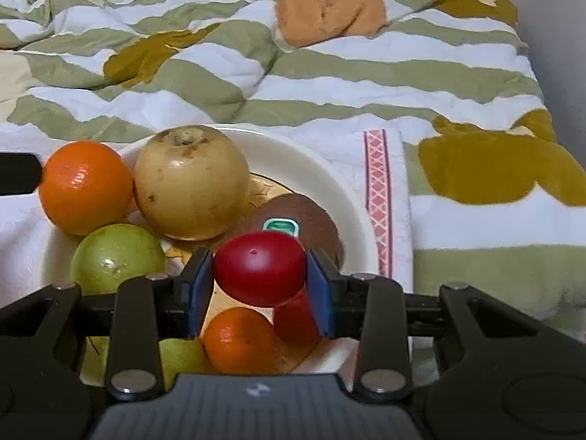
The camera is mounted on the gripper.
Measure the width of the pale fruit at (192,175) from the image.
It measures about 68 mm.
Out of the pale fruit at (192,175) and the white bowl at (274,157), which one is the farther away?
Probably the white bowl.
